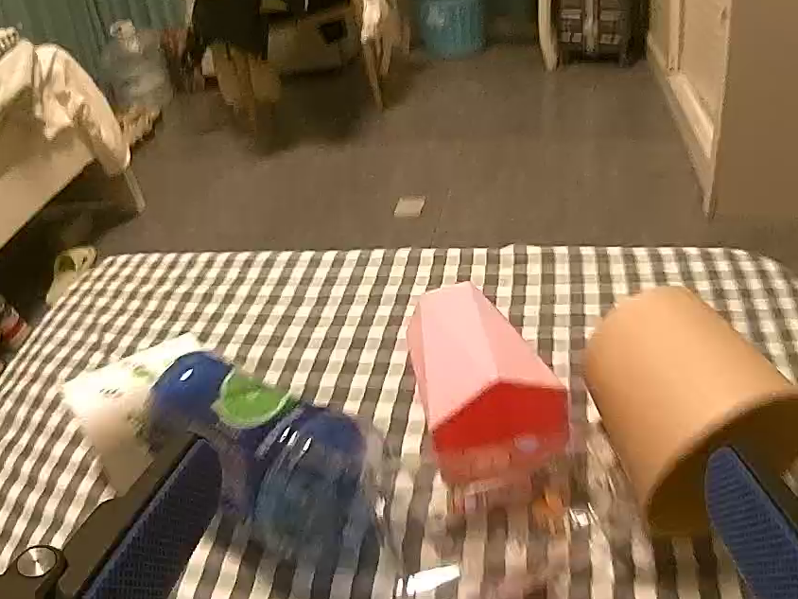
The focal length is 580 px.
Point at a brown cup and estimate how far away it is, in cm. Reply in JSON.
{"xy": [694, 403], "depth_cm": 19.8}
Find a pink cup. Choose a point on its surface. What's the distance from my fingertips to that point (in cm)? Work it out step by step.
Where the fingertips would meet: at (470, 432), depth: about 12.9 cm
Pink cup: at (481, 394), depth: about 23.2 cm
Ahead = object depth - fingertip depth = 23.2 - 12.9 = 10.3 cm
Right of the fingertips: about 0.5 cm
Down from the fingertips: about 1.3 cm
Distance = sqrt(ahead^2 + right^2 + down^2) = sqrt(10.3^2 + 0.5^2 + 1.3^2) = 10.4 cm
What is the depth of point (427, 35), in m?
2.451
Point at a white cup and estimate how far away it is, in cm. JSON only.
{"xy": [127, 403], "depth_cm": 24.6}
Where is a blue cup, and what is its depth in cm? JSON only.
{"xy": [278, 450], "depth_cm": 21.1}
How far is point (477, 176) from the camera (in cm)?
158.2
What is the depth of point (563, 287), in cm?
37.4
